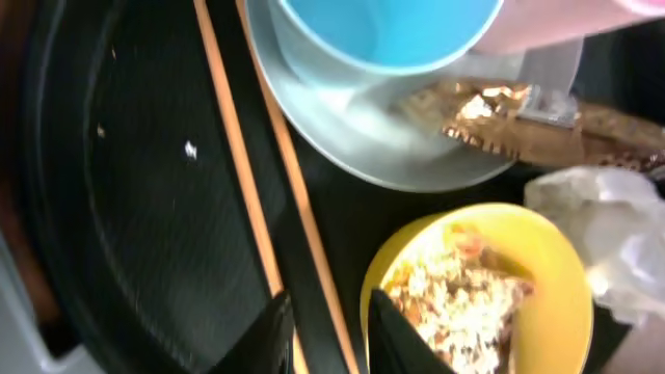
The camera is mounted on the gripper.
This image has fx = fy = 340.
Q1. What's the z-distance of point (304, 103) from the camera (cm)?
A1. 17.2 cm from the camera.

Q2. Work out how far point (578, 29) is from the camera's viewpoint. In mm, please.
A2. Approximately 149 mm.

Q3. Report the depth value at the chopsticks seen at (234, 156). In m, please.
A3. Roughly 0.174 m.

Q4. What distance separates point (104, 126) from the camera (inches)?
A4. It's about 6.3 in away.

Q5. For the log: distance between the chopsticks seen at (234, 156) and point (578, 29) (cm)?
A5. Looks like 17.1 cm.

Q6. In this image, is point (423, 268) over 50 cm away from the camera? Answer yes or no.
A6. no

